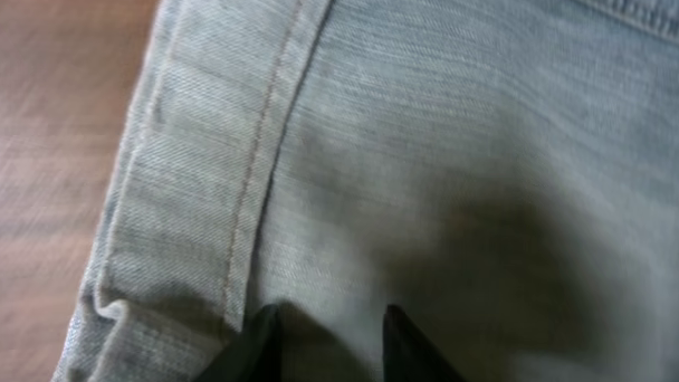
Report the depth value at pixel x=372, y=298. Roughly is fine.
~0.10 metres
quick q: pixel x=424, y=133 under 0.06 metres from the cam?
no
